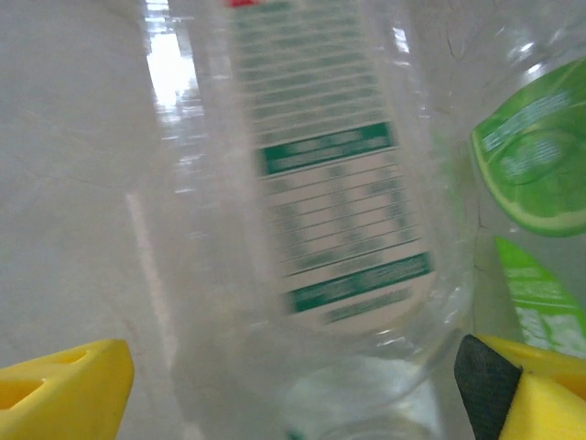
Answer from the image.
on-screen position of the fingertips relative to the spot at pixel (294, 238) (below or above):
Below.
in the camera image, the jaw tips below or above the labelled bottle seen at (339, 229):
Below.
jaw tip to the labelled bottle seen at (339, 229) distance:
5 cm.
